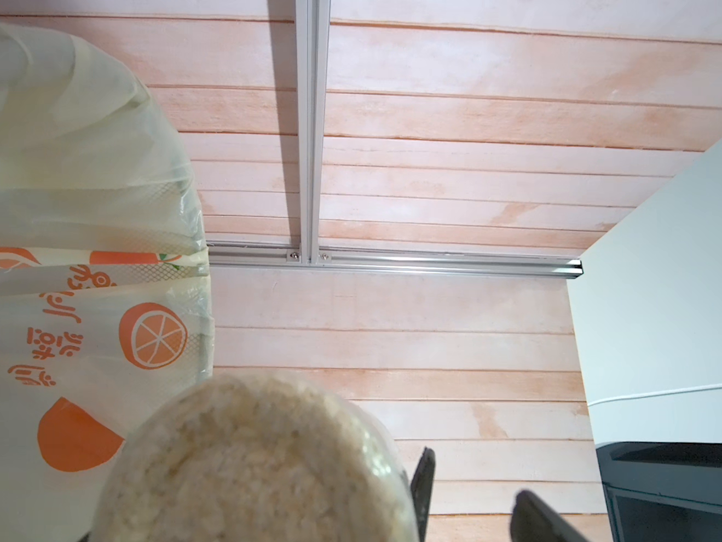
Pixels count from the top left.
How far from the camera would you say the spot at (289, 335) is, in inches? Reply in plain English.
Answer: The spot at (289, 335) appears at a camera distance of 27.6in.
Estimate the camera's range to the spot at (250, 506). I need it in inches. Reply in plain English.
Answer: The spot at (250, 506) appears at a camera distance of 2.5in.
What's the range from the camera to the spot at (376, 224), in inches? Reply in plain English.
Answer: From where the picture was taken, the spot at (376, 224) is about 27.1in away.
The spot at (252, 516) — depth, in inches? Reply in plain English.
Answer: The range from the camera to the spot at (252, 516) is 2.5in.
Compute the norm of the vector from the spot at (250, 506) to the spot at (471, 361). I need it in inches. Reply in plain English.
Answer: The Euclidean distance from the spot at (250, 506) to the spot at (471, 361) measures 28.7in.
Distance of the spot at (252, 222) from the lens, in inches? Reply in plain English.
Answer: In camera coordinates, the spot at (252, 222) has a depth of 26.2in.
